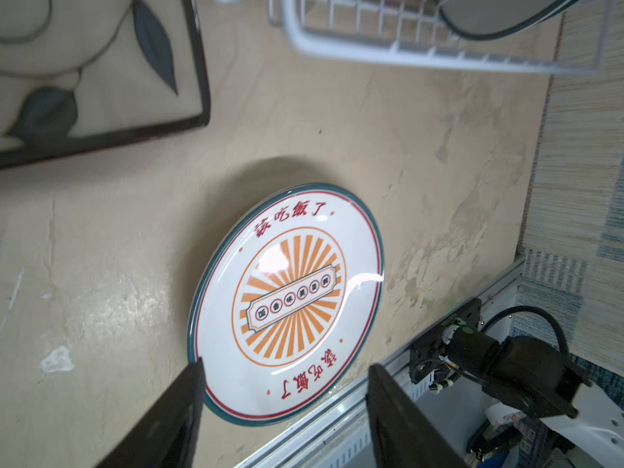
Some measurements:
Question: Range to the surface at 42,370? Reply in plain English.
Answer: The surface at 42,370 sits 147 millimeters from the camera.

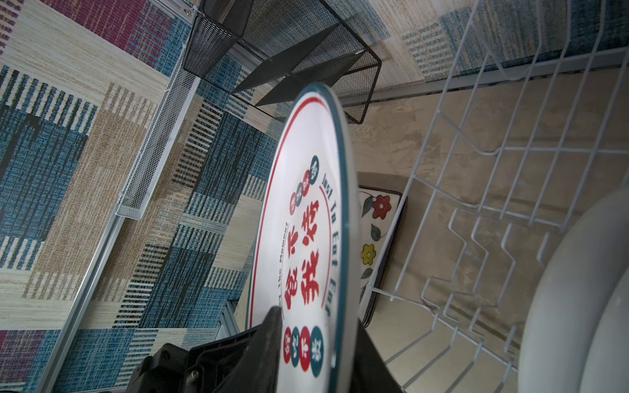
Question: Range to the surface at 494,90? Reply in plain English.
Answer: The surface at 494,90 sits 347 millimeters from the camera.

